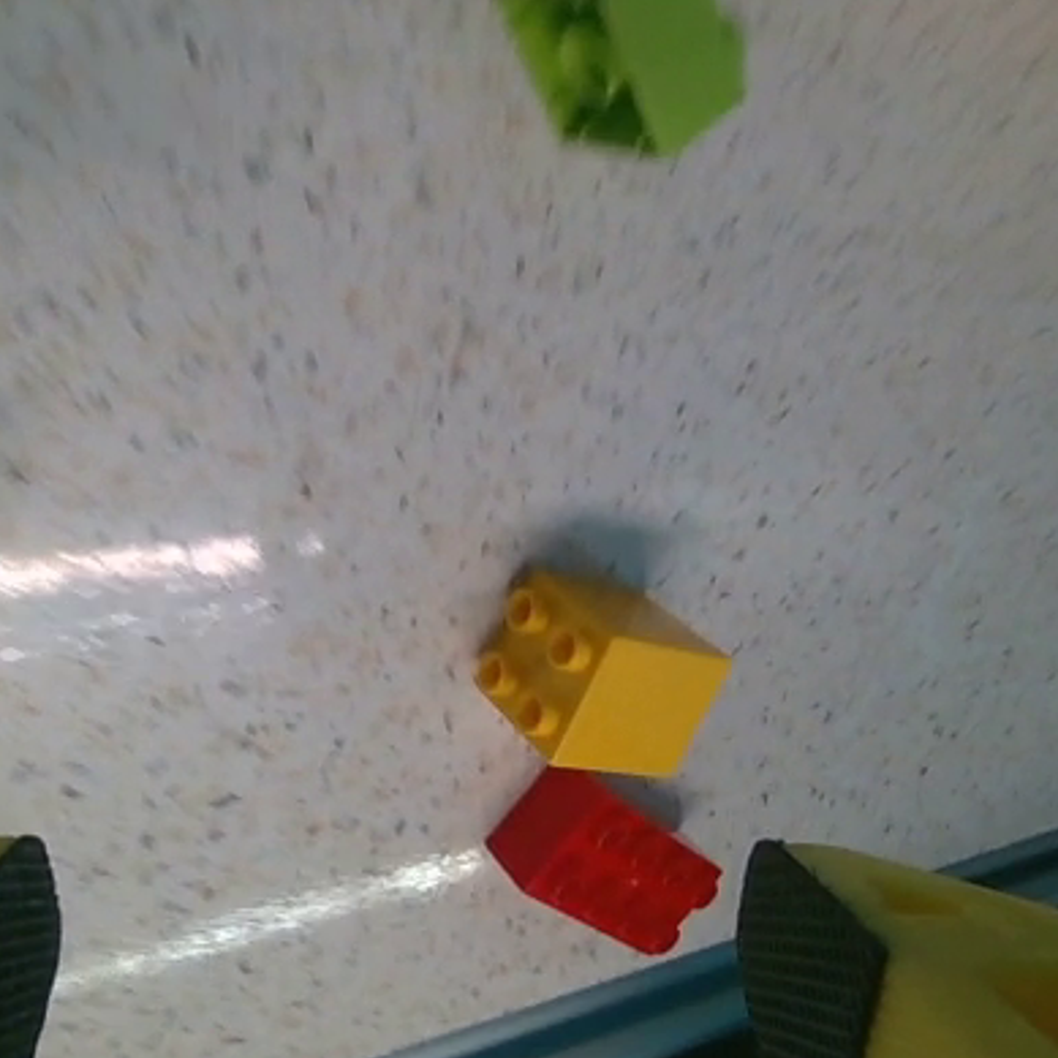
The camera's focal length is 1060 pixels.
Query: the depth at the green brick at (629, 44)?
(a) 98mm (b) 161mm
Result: b
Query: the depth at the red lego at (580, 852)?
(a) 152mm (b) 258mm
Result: b
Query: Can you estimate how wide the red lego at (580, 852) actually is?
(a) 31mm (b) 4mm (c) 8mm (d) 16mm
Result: a
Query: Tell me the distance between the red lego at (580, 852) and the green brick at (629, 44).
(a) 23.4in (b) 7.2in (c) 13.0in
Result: b
